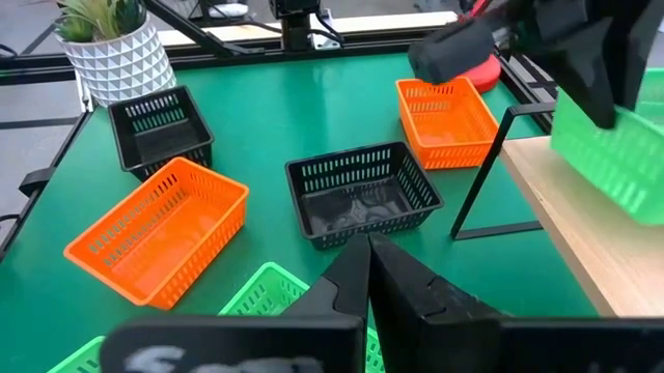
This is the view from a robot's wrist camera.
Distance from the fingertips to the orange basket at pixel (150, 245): 13.6 inches.
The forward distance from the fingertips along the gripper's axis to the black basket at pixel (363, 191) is 12.0 inches.
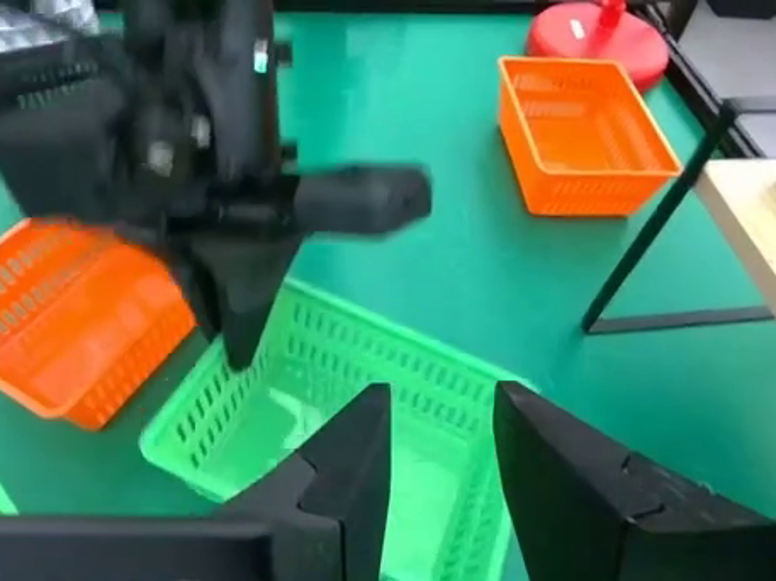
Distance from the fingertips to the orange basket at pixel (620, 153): 16.7 inches.
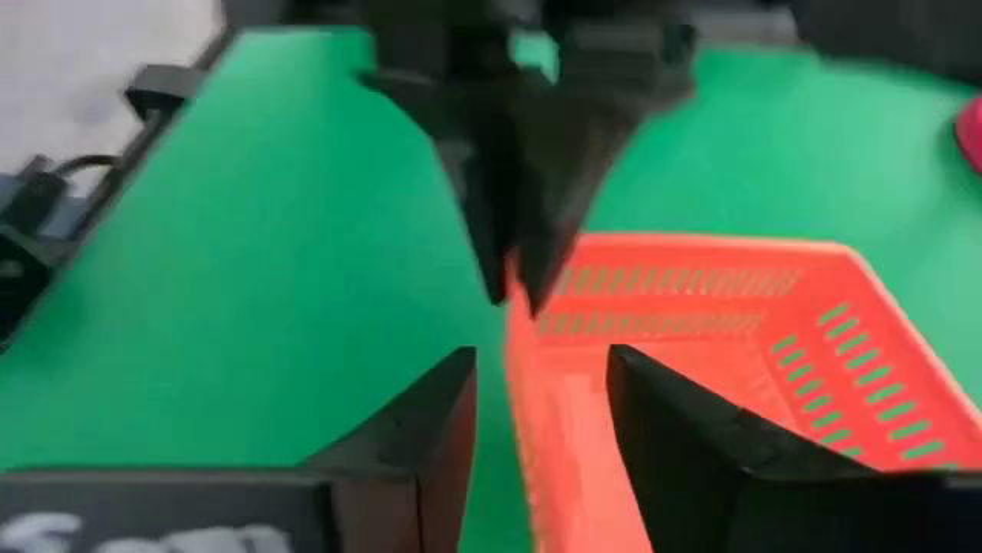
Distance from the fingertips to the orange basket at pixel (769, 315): 6.0 inches.
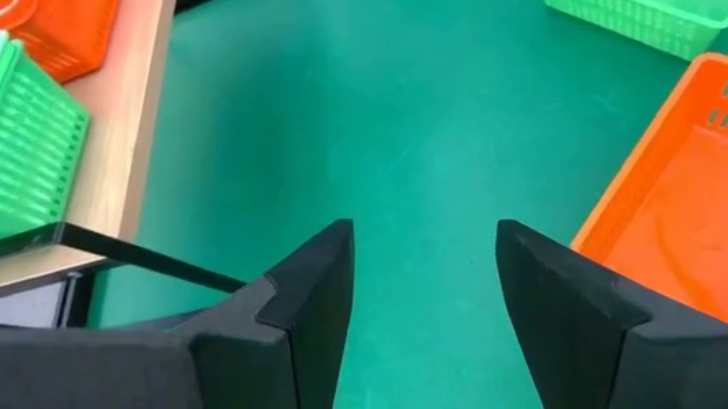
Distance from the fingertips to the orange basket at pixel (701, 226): 9.6 inches.
